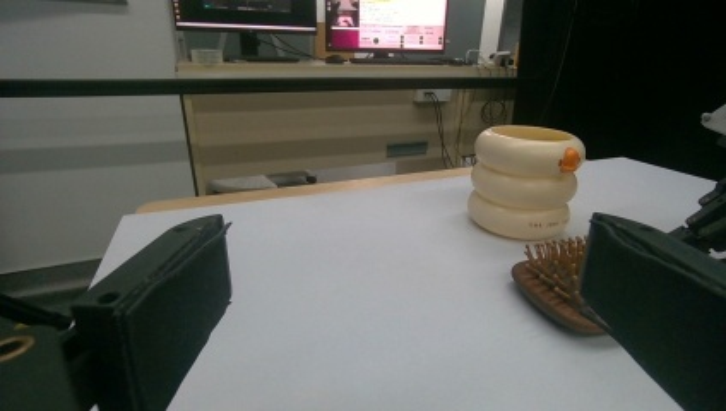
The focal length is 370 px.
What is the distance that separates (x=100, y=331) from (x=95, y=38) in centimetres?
144.1

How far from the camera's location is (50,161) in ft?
3.908

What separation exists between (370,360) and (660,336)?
0.174m

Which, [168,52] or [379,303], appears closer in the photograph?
[379,303]

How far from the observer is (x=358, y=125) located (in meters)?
1.592

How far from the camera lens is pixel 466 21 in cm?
458.1

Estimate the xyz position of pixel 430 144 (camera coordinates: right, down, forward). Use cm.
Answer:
(31.6, -28.9, 176.2)

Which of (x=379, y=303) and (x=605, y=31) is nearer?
(x=379, y=303)

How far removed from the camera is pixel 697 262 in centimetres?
6.6

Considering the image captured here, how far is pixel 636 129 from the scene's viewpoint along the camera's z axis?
1.395 m

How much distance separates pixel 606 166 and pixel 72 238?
159.4 centimetres

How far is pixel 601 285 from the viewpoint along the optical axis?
3.27 inches

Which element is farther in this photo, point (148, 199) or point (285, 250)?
point (148, 199)

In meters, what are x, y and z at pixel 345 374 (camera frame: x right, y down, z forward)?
(-0.011, 0.096, 0.212)

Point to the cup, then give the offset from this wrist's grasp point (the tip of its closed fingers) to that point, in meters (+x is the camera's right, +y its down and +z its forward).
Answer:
(524, 180), offset (0.140, -0.031, 0.232)

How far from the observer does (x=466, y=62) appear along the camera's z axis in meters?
1.789

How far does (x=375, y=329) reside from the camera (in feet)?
0.809

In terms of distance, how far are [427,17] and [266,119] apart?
0.989m
